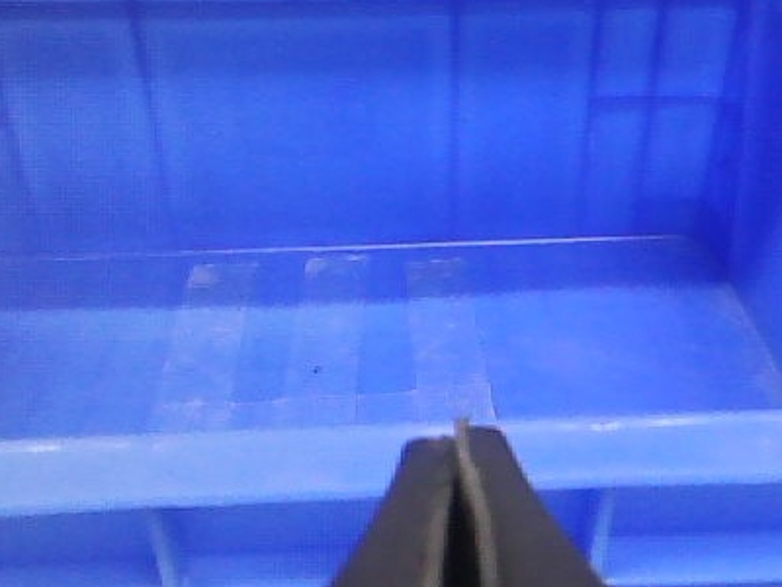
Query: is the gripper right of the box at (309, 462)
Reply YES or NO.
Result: YES
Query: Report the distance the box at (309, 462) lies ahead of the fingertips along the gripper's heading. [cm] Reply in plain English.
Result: I'd say 2.6 centimetres.
